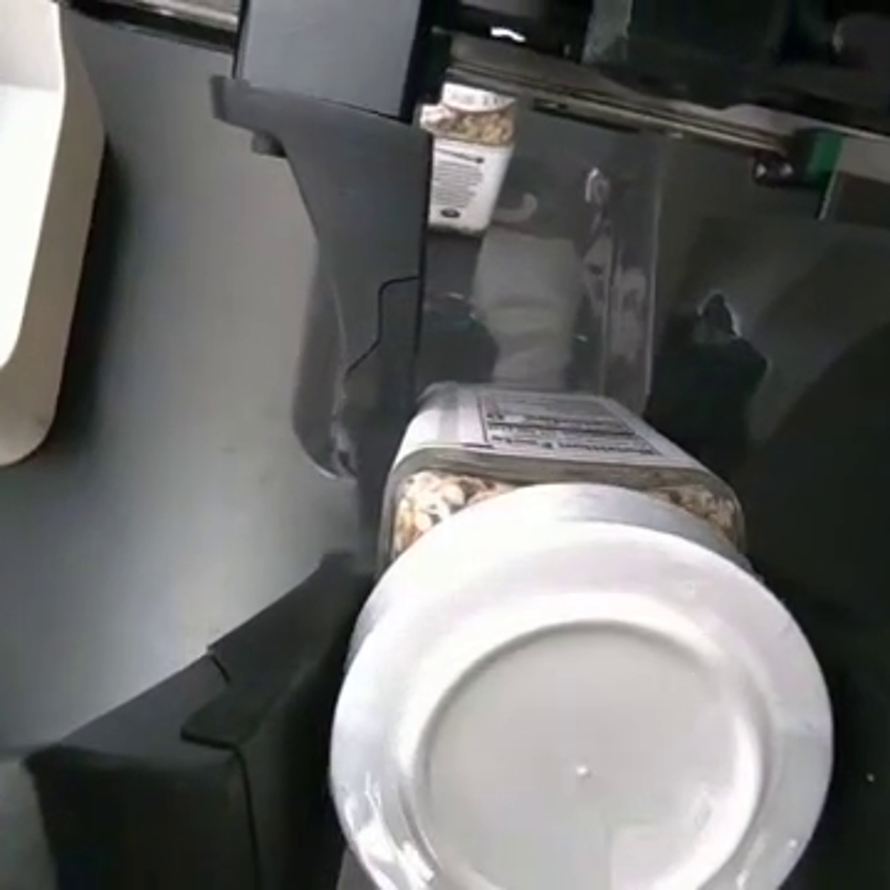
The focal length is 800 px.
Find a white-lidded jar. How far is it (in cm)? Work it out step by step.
Position in the image: (582, 733)
Opposite edges: (344, 687), (824, 687)
Apparent span = 824 - 344 = 480 px
Physical span ≈ 4.3 cm
Distance = focal length * physical span / apparent span = 800 * 4.3 / 480 = 7.2 cm
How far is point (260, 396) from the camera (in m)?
0.383
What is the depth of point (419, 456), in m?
0.102
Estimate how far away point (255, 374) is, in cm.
38.5
